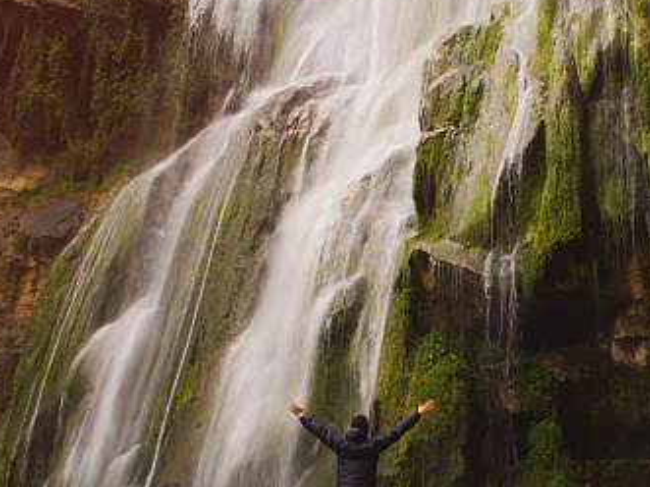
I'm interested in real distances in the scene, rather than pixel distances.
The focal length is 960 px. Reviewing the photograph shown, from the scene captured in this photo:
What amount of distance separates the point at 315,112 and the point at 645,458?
9.31 metres

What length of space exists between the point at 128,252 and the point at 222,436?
20.7 feet

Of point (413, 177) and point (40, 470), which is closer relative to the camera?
point (413, 177)

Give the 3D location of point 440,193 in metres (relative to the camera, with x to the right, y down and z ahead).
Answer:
(1.58, -0.68, 12.99)

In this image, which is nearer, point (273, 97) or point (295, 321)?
point (295, 321)

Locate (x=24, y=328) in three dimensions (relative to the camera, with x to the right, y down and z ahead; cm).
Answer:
(-634, 183, 2134)

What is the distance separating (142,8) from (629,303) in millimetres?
16324

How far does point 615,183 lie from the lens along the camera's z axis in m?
11.9

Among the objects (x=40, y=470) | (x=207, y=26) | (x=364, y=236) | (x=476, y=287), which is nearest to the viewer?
(x=476, y=287)

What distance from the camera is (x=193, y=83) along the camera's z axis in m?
24.1

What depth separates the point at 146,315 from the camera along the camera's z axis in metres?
17.8

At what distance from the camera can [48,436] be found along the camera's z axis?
17.3 metres

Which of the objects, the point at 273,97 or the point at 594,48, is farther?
the point at 273,97

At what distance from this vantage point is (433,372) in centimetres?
1200

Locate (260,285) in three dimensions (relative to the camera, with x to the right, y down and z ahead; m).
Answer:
(-1.04, 0.69, 15.84)

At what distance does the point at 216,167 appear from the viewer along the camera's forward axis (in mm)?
19031

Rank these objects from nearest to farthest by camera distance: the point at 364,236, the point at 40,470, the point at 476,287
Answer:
the point at 476,287, the point at 364,236, the point at 40,470

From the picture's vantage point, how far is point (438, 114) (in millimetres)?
13720

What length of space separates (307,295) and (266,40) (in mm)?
10846

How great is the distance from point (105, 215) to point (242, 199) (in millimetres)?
4828

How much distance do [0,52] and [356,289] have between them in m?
14.5

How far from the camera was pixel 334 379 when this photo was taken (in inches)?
520

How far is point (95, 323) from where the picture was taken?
1844 cm
